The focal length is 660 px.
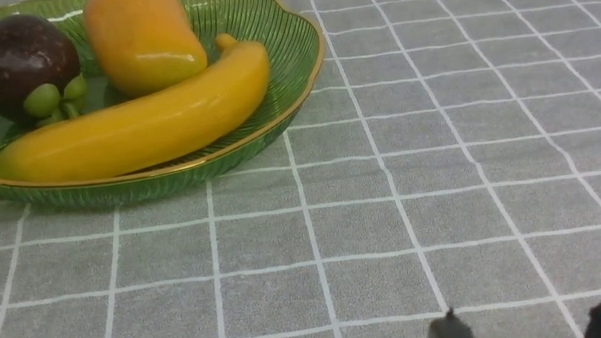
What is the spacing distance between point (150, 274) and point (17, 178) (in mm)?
85

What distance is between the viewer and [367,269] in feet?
0.99

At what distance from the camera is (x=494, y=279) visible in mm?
297

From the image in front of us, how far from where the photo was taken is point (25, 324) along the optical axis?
0.28m

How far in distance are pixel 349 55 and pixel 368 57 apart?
1.3cm

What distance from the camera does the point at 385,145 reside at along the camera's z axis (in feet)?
1.25

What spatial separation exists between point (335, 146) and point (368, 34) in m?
0.14

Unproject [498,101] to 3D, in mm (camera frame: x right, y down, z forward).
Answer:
(120, -41, 414)

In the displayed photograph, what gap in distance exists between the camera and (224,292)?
294 millimetres

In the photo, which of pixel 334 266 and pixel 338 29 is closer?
pixel 334 266

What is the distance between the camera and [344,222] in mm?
329

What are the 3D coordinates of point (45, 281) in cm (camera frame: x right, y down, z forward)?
(-11.9, 5.3, 30.2)

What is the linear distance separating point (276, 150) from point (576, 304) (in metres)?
0.18

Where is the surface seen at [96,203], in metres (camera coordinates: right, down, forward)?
(-0.101, 0.017, 0.320)

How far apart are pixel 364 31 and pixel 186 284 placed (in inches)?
10.65

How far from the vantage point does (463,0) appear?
0.53m

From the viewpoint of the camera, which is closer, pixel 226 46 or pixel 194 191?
pixel 194 191

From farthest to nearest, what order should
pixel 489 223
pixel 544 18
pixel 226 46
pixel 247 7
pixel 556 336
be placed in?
1. pixel 544 18
2. pixel 247 7
3. pixel 226 46
4. pixel 489 223
5. pixel 556 336

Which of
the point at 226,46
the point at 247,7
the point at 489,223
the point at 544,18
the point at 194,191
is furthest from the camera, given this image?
the point at 544,18

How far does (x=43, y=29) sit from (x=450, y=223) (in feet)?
0.83

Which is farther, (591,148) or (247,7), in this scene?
(247,7)

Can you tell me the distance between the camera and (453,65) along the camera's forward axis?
45.2 cm

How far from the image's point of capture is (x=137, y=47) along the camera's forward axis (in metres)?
0.38
